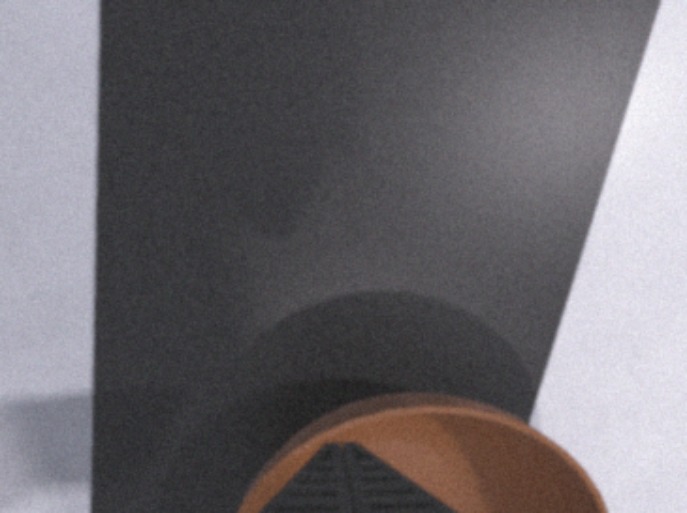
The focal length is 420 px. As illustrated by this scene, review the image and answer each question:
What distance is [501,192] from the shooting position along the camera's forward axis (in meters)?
0.23

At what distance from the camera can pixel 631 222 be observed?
0.796 ft

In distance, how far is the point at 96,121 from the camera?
0.679 ft

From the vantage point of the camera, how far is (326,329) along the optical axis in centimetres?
23.4

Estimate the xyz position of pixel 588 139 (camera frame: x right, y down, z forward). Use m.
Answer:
(0.122, -0.057, 0.230)

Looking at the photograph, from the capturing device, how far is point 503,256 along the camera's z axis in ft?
0.78

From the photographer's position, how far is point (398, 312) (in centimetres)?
23.6

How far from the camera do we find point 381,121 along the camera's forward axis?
219 millimetres

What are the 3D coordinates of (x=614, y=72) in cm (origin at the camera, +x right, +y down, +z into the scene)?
(13.0, -8.7, 22.6)

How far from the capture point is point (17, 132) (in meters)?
0.20

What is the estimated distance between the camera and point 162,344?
0.742 ft
